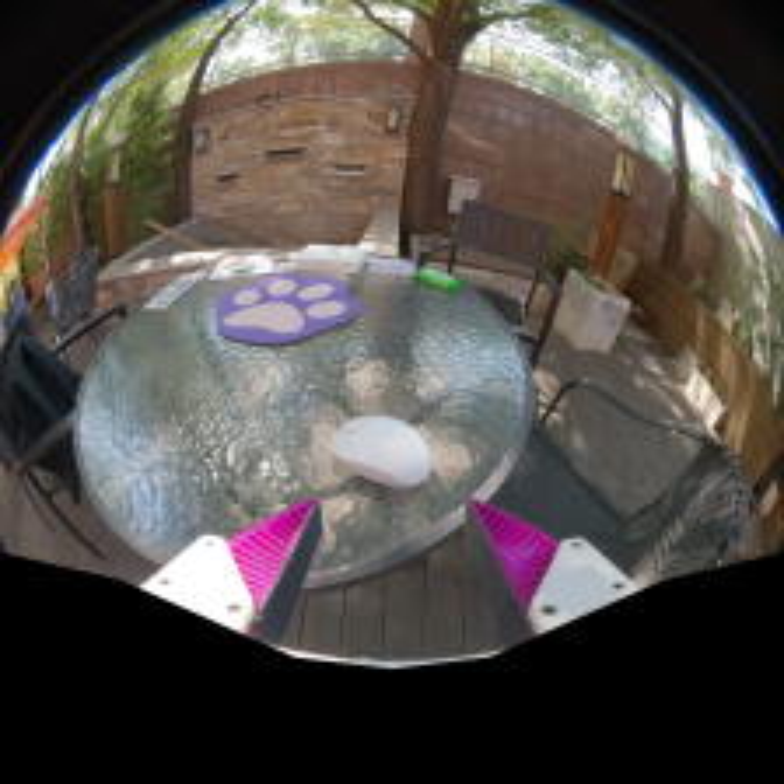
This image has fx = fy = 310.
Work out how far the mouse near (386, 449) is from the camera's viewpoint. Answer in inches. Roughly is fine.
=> 10 inches
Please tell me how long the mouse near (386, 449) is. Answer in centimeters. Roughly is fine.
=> 9 centimeters
